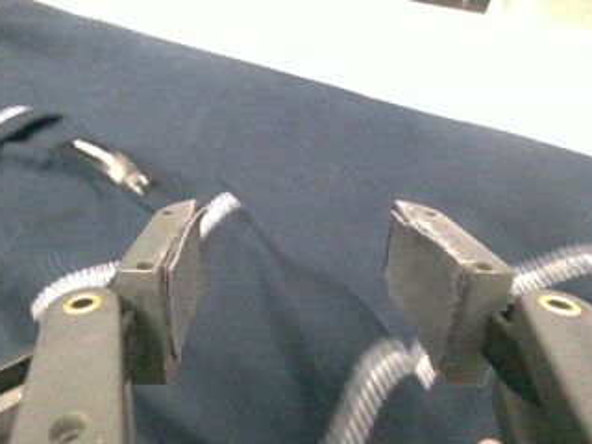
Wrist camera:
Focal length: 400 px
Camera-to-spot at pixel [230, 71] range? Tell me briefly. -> 10.8 inches, roughly.
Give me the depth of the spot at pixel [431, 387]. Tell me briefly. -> 5.9 inches from the camera.
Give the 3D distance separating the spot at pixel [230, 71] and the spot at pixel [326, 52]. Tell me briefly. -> Straight line: 4.2 inches.
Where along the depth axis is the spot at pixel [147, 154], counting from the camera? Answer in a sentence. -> I'd say 9.1 inches.
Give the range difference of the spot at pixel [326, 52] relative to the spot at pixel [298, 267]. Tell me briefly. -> Approximately 6.3 inches.
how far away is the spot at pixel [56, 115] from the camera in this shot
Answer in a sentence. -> The depth is 9.8 inches.
